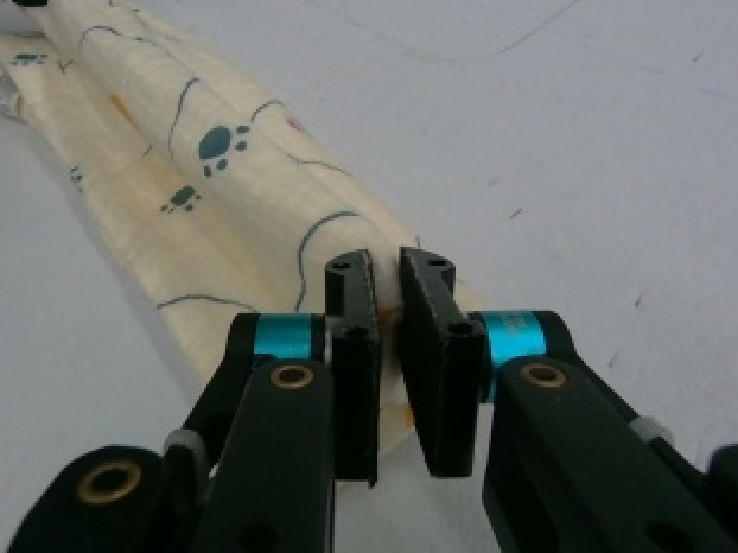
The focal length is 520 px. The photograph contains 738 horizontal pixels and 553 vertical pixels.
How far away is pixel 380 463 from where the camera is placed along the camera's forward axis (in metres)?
0.124

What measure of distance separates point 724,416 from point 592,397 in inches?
3.01

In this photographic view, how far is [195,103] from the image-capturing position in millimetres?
174

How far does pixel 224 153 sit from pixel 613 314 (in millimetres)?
120

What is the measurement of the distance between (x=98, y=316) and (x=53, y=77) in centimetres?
15.0

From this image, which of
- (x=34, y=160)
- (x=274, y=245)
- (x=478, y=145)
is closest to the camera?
(x=274, y=245)

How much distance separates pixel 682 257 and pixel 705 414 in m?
0.043

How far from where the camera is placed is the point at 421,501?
0.122 meters

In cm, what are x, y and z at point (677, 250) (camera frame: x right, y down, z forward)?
(8.3, -0.7, 14.4)

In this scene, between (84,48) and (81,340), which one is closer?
(81,340)

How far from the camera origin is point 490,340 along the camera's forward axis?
0.080m

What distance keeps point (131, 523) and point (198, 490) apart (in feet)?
0.048

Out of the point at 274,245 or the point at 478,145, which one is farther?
the point at 478,145

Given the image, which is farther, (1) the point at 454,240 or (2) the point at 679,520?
(1) the point at 454,240

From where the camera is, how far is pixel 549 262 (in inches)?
5.89

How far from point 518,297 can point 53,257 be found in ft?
0.563

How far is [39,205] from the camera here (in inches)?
8.36

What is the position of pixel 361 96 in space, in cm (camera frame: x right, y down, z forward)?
(-0.3, -7.2, 20.6)

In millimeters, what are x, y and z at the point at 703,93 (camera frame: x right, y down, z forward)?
(107, -59, 172)

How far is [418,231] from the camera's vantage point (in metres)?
0.164

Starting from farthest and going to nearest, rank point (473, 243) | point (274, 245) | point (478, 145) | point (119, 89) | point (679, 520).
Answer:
point (119, 89) → point (478, 145) → point (473, 243) → point (274, 245) → point (679, 520)

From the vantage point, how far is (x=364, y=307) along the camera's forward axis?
3.26 inches

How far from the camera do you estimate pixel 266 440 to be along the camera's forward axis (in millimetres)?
57
